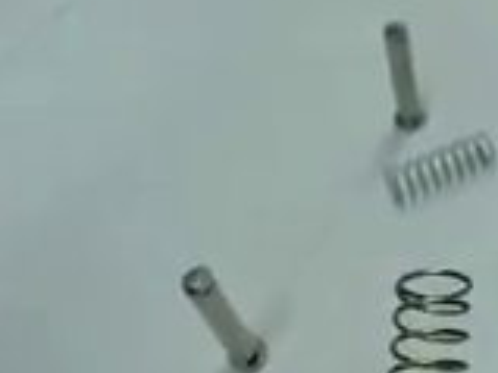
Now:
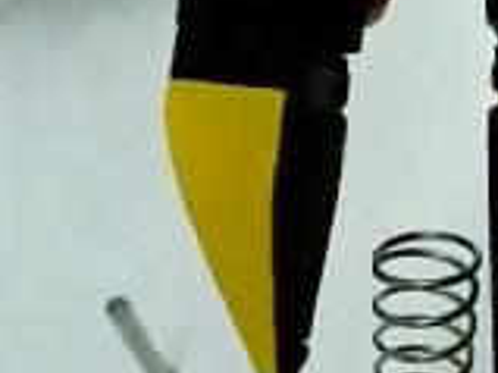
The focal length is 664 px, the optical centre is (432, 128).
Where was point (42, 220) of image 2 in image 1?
out of view
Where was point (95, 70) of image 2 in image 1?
out of view
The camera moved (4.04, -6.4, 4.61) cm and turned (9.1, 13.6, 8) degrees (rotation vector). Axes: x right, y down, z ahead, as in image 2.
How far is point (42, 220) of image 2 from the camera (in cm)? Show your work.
In image 1: out of view, so can't triangulate
Depth: about 37.9 cm
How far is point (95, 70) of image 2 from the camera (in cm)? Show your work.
In image 1: out of view, so can't triangulate
Depth: about 54.0 cm
